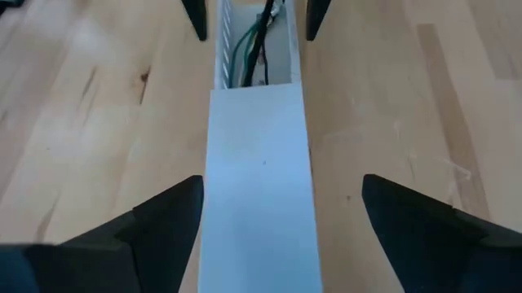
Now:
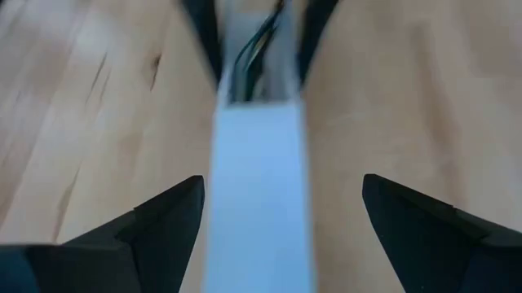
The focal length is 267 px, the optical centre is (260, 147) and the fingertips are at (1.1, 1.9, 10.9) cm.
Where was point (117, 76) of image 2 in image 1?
[107, 88]
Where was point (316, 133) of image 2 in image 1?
[316, 146]
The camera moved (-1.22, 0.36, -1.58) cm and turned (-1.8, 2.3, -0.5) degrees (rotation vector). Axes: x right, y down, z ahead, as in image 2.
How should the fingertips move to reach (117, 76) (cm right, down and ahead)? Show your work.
Match in image 1: (107, 88)
Lens distortion: small
Without the rotation = (107, 88) rotated by (1.8, -2.3, 0.5) degrees = (92, 76)
Shift in x = 92 - 117 = -25 px
Pixels from centre = 92 - 260 = -168 px
Depth = (focal length * move right - pixels from centre * move ahead) / shift = (267 * (-1.22) - (-168) * (-1.58)) / (-25) = (-325.74 - 265.44) / (-25) = -591.18 / (-25) = 23.6 cm
Right of the camera = (x - centre x) * depth / focal length = (117 - 260) * 23.6 / 267 = -12.6 cm
Down from the camera = (y - centre y) * depth / focal length = (76 - 147) * 23.6 / 267 = -6.3 cm
From the fingertips = (right, down, depth) - fingertips = (-12.6, -6.3, 23.6) - (1.1, 1.9, 10.9) = (-13.7, -8.2, 12.7) cm
Would closing now pinch that exact spot? no
